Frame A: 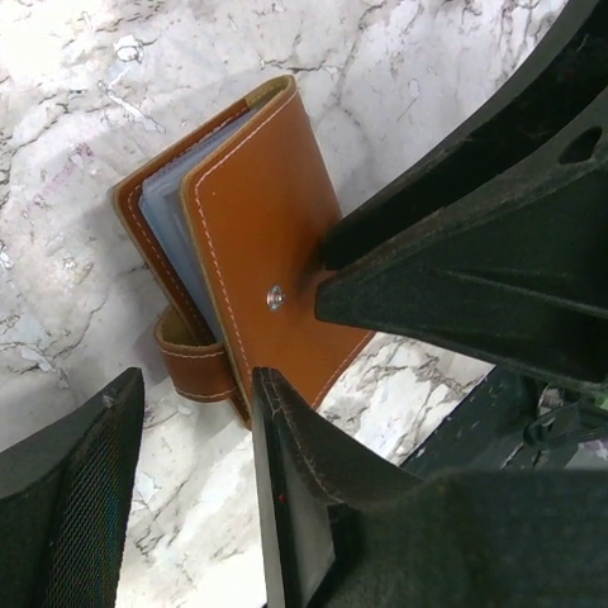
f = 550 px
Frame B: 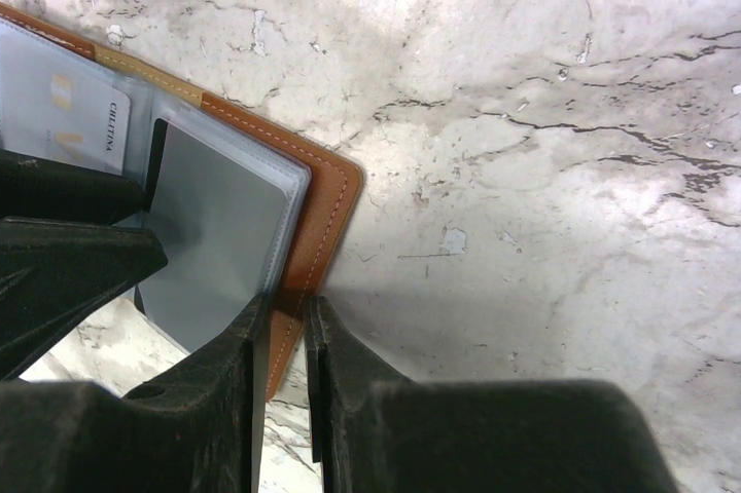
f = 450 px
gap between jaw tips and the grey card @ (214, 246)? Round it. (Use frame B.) 3 cm
